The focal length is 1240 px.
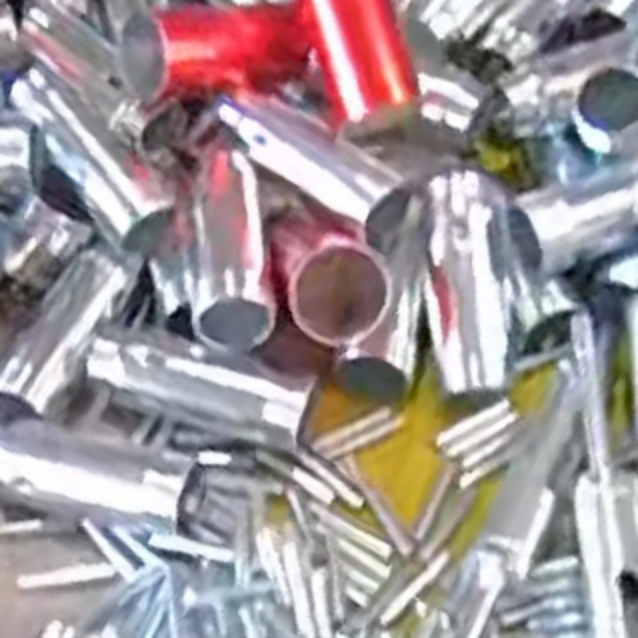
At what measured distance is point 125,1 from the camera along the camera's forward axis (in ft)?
1.501

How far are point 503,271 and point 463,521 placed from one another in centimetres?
8.1

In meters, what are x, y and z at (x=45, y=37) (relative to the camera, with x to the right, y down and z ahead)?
(-0.100, -0.102, 0.447)

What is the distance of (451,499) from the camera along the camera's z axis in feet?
1.222

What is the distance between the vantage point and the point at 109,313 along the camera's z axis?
15.79 inches

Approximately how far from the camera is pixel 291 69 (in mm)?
449

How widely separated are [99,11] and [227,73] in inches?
2.78

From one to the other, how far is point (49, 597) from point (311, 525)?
0.079 meters

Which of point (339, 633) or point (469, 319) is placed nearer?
point (339, 633)

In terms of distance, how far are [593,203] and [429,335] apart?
6.4 centimetres

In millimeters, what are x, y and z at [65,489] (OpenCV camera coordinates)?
(-74, 49, 358)

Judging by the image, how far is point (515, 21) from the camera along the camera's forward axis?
0.449 m

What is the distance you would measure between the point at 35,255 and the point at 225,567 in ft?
0.430

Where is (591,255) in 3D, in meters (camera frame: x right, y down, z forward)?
(0.086, -0.020, 0.400)

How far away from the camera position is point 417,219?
404 mm

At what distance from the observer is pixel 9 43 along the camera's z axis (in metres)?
0.442

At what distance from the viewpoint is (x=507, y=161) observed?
1.487 ft

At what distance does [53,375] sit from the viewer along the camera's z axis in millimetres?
387
